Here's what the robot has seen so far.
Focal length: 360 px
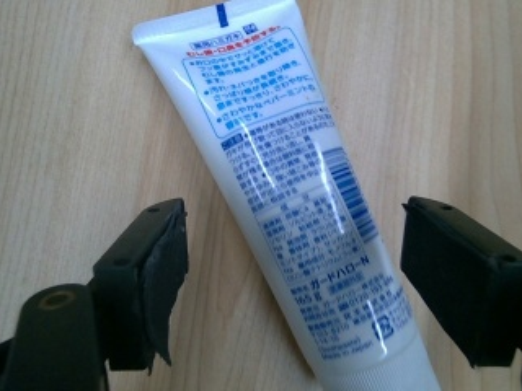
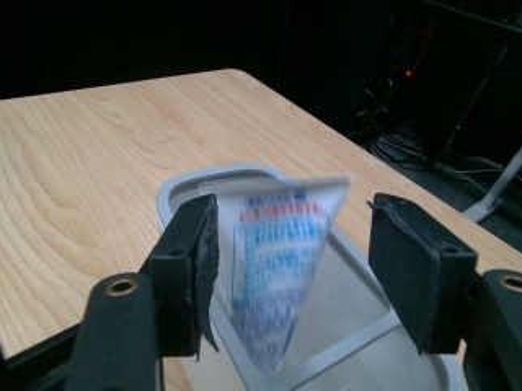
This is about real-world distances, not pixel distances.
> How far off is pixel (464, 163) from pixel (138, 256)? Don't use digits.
Seventy-three inches.
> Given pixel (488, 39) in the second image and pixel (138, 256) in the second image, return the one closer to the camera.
Pixel (138, 256) in the second image.
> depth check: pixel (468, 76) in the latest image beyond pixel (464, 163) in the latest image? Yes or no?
No.
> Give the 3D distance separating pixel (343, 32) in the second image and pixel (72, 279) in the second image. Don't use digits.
Fifty-six inches.
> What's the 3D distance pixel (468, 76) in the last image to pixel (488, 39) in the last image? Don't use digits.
Thirty-one inches.
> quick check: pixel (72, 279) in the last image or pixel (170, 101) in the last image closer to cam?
Pixel (72, 279) in the last image.
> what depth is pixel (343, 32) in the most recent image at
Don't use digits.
Fifty-five inches.
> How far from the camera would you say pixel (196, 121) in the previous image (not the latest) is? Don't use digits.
Five inches.
